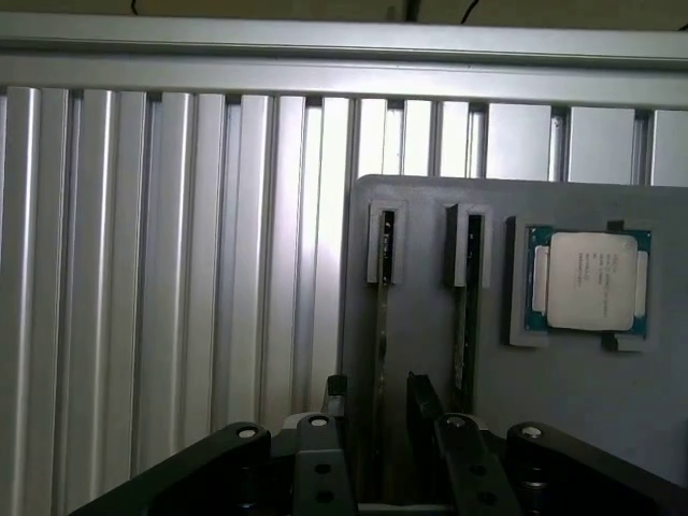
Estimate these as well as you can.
How much is the distance from the spot at (547, 214) to the spot at (232, 302)? Use cm. -> Somewhere around 15.5 centimetres.
Where along the depth axis is the spot at (271, 216), counting from the camera? Use cm. -> Estimated at 20.8 centimetres.
distance camera the spot at (608, 392)
Use cm. -> The depth is 19.4 centimetres.
